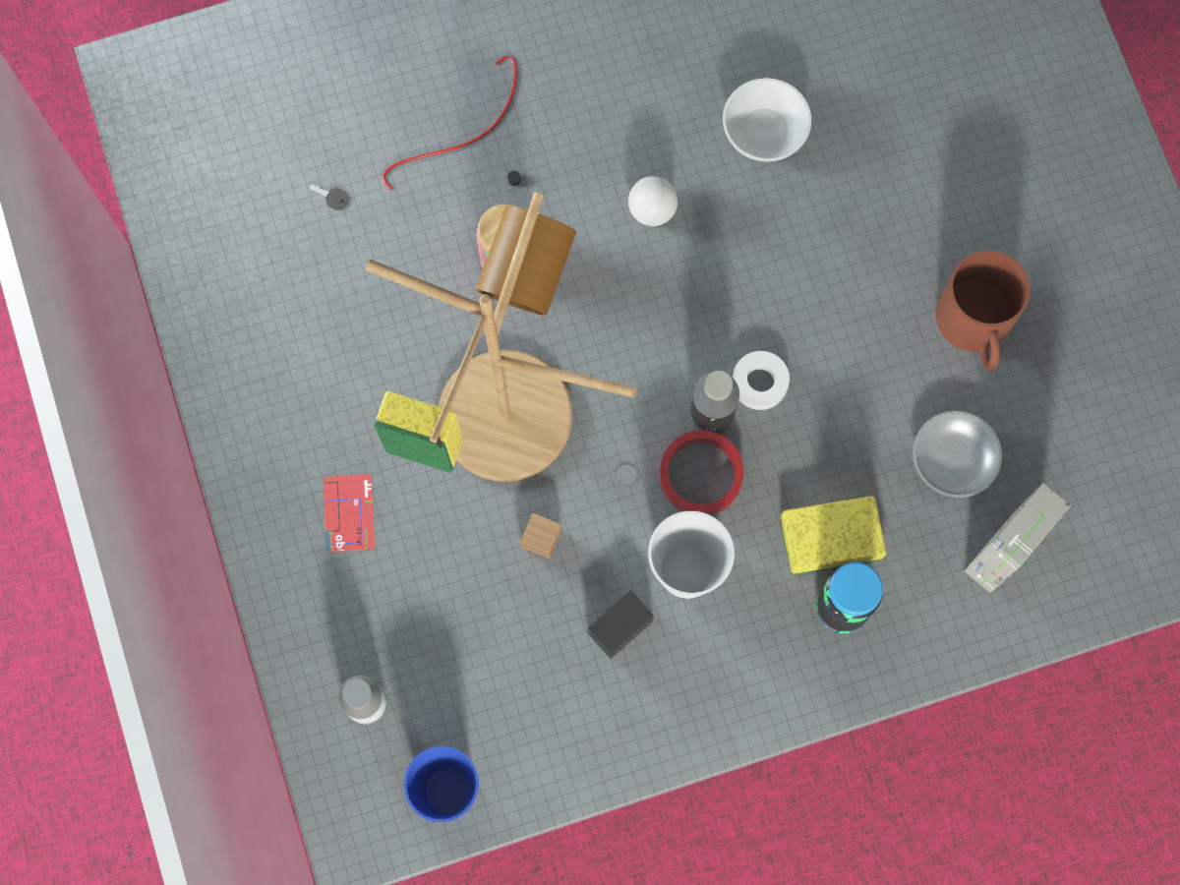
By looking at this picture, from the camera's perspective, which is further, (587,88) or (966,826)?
(966,826)

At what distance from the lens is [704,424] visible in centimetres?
225.4

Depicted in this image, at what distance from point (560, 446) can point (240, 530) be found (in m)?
0.371

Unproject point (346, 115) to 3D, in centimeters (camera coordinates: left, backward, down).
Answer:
(28.7, -238.5, -38.5)

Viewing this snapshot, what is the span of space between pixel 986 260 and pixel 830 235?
189mm

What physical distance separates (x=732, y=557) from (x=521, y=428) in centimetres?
29.3

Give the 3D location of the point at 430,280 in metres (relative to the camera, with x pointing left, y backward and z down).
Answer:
(0.184, -2.336, -0.187)

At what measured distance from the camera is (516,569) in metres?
2.255

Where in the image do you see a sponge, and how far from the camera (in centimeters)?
(415,431), 190.4 centimeters

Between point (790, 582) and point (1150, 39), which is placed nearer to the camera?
point (790, 582)

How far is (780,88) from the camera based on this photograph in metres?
2.364

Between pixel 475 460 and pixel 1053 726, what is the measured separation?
105.8 cm

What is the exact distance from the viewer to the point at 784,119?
2.378 metres

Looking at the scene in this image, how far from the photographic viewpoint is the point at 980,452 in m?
2.279

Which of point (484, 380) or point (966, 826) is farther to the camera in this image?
point (966, 826)

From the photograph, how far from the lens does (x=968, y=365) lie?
7.578 ft

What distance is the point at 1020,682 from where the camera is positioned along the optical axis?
2883 mm

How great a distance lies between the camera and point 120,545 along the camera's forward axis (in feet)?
6.993
